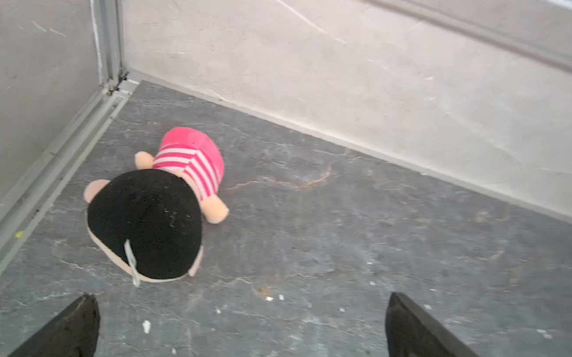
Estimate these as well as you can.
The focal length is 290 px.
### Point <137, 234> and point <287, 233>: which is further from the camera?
Point <287, 233>.

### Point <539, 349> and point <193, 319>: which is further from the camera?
Point <539, 349>.

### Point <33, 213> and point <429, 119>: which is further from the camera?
Point <429, 119>.

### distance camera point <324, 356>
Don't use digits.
Three hundred thirty-one millimetres.

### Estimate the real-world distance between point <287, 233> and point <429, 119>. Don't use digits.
Three hundred fifteen millimetres.

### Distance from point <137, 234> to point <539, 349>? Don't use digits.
Five hundred one millimetres.

